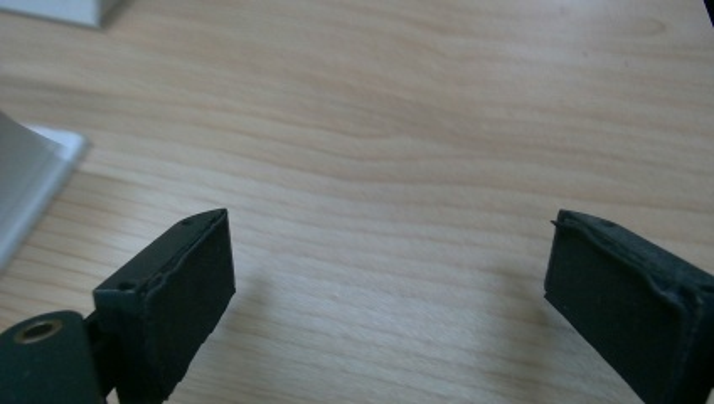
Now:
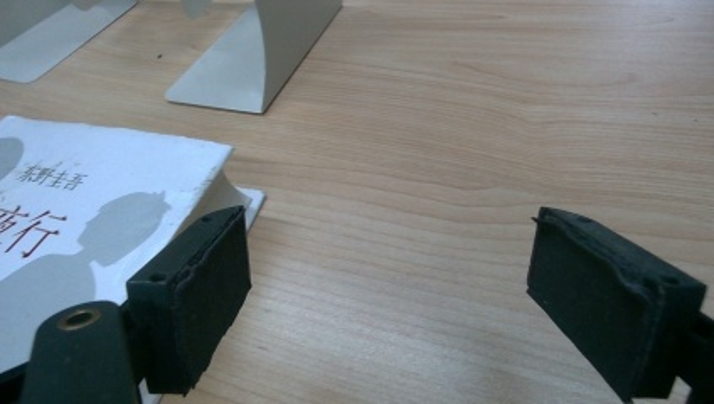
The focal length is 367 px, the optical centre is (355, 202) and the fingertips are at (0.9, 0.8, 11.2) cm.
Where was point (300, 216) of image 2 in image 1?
[136, 171]
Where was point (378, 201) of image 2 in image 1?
[245, 151]
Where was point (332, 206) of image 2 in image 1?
[183, 157]
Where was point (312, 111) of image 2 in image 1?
[172, 29]
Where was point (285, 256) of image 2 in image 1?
[109, 228]
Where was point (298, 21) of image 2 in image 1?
out of view
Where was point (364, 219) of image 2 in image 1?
[224, 176]
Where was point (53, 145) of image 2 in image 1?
out of view
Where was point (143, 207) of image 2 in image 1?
out of view
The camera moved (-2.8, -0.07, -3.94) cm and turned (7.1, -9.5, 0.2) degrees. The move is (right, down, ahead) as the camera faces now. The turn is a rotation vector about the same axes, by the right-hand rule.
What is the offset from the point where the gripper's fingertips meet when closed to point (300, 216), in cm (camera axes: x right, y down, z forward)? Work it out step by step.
Match in image 1: (136, 171)
Lens distortion: small
Without the rotation = (136, 171) rotated by (-7.1, 9.5, -0.2) degrees = (212, 218)
Parallax in x = 212 − 300 = -88 px
Pixels from centre = 212 − 355 = -143 px
Depth = (focal length × move right − pixels from centre × move ahead) / parallax = (367 × (-2.8) − (-143) × (-3.94)) / (-88) = (-1027.6 − 563.42) / (-88) = -1591.02 / (-88) = 18.1 cm
Right of the camera = (x − centre x) × depth / focal length = (300 − 355) × 18.1 / 367 = -2.7 cm
Down from the camera = (y − centre y) × depth / focal length = (216 − 202) × 18.1 / 367 = 0.7 cm
Offset = (right, down, depth) − fingertips = (-2.7, 0.7, 18.1) − (0.9, 0.8, 11.2) = (-3.6, -0.1, 6.9) cm
Between the fingers? no
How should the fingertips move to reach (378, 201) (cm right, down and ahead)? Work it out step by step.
Match in image 1: (245, 151)
Lens distortion: small
Without the rotation = (245, 151) rotated by (-7.1, 9.5, -0.2) degrees = (309, 198)
Parallax in x = 309 − 378 = -69 px
Pixels from centre = 309 − 355 = -46 px
Depth = (focal length × move right − pixels from centre × move ahead) / parallax = (367 × (-2.8) − (-46) × (-3.94)) / (-69) = (-1027.6 − 181.24) / (-69) = -1208.84 / (-69) = 17.5 cm
Right of the camera = (x − centre x) × depth / focal length = (378 − 355) × 17.5 / 367 = 1.1 cm
Down from the camera = (y − centre y) × depth / focal length = (201 − 202) × 17.5 / 367 = 0.0 cm
Offset = (right, down, depth) − fingertips = (1.1, 0.0, 17.5) − (0.9, 0.8, 11.2) = (0.2, -0.8, 6.3) cm
Between the fingers? no
